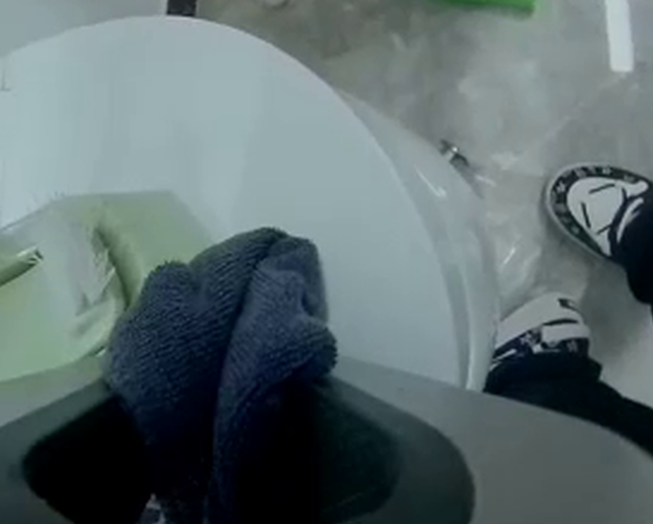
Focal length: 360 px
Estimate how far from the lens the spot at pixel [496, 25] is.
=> roughly 470 millimeters
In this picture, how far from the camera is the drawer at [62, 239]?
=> not visible
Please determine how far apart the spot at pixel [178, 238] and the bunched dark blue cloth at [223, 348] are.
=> roughly 70 millimeters
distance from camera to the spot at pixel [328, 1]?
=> roughly 577 millimeters
